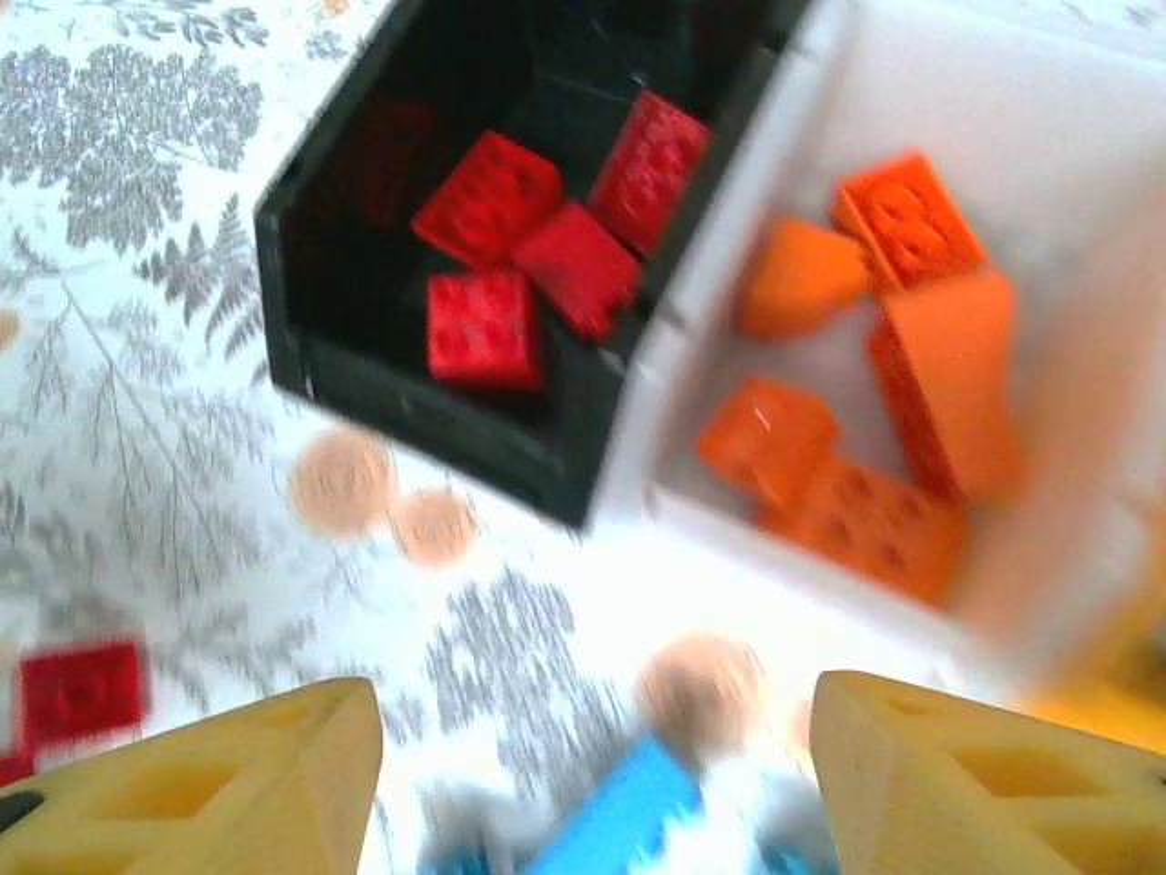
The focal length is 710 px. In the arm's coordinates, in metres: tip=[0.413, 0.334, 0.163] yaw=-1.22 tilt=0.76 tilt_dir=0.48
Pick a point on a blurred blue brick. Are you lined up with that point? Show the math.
Blurred blue brick: at (627, 823)
Going straight down, the gripper lands at: (647, 684)
Offset right in the image ≈ -0.005 m
Offset up in the image ≈ -0.035 m
Image right, in the arm's axes = (cos(yaw), sin(yaw)) = (cos(-1.22), sin(-1.22)) = (0.344, -0.939)
Image up, in the arm's axes = (-sin(yaw), cos(yaw)) = (0.939, 0.344)
Move = offset right × image right + offset up × image up = -0.005 × (0.344, -0.939) + (-0.035) × (0.939, 0.344) = (-0.035, -0.007) m
Target = tip + move = (0.413, 0.334) + (-0.035, -0.007) = (0.378, 0.327) m
Length of the move = √((-0.035)² + (-0.007)²) = 0.036 m
Lined up (within 0.02 m)? 0.036 ≥ 0.02, so no
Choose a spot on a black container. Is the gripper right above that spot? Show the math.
Black container: at (438, 429)
Going straight down, the gripper lands at: (647, 684)
Offset right in the image ≈ -0.060 m
Offset up in the image ≈ 0.077 m
Image right, in the arm's axes = (cos(yaw), sin(yaw)) = (cos(-1.22), sin(-1.22)) = (0.344, -0.939)
Image up, in the arm's axes = (-sin(yaw), cos(yaw)) = (0.939, 0.344)
Move = offset right × image right + offset up × image up = -0.060 × (0.344, -0.939) + 0.077 × (0.939, 0.344) = (0.052, 0.083) m
Target = tip + move = (0.413, 0.334) + (0.052, 0.083) = (0.465, 0.417) m
Length of the move = √(0.052² + 0.083²) = 0.098 m
Lined up (within 0.02 m)? 0.098 ≥ 0.02, so no
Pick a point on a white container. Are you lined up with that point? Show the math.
White container: at (1019, 146)
Going straight down, the gripper lands at: (647, 684)
Offset right in the image ≈ 0.127 m
Offset up in the image ≈ 0.159 m
Image right, in the arm's axes = (cos(yaw), sin(yaw)) = (cos(-1.22), sin(-1.22)) = (0.344, -0.939)
Image up, in the arm's axes = (-sin(yaw), cos(yaw)) = (0.939, 0.344)
Move = offset right × image right + offset up × image up = 0.127 × (0.344, -0.939) + 0.159 × (0.939, 0.344) = (0.193, -0.065) m
Target = tip + move = (0.413, 0.334) + (0.193, -0.065) = (0.606, 0.269) m
Length of the move = √(0.193² + (-0.065)²) = 0.204 m
Lined up (within 0.02 m)? 0.204 ≥ 0.02, so no
